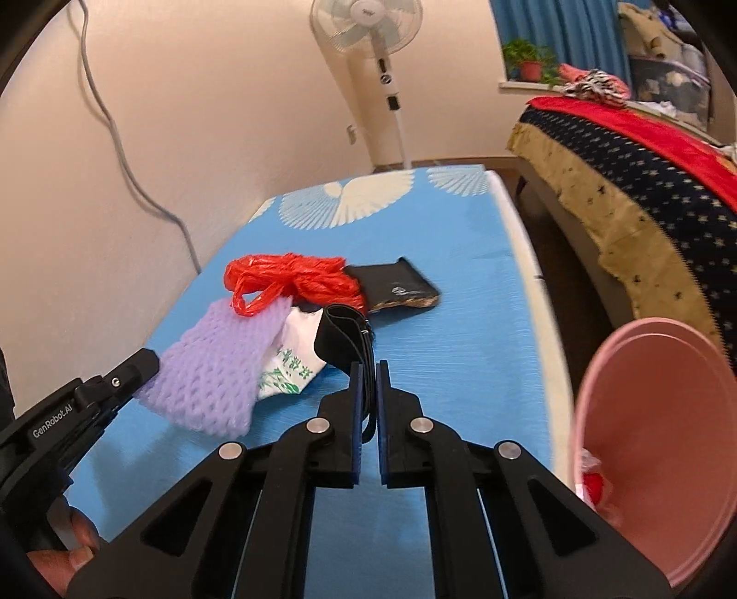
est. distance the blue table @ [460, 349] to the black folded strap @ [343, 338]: 4.3 inches
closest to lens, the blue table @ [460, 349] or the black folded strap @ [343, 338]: the black folded strap
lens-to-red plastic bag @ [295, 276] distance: 9.7 inches
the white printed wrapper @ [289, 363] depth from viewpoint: 8.3 inches
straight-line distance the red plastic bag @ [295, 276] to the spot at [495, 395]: 7.5 inches
